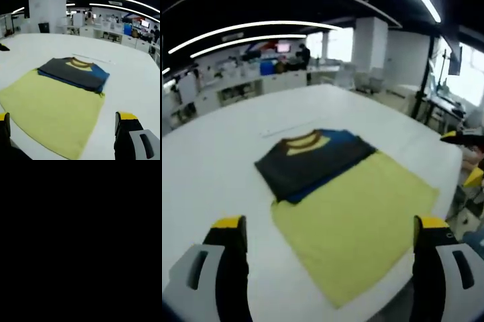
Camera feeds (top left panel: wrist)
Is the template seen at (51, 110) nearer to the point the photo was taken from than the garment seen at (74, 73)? yes
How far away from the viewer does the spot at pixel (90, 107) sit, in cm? ~28.2 cm
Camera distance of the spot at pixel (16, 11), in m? ~3.696 m
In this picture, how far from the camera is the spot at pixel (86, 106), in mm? ~285 mm
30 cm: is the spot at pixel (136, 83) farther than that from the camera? yes
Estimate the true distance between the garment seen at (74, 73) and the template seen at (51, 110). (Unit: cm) ~21.1 cm
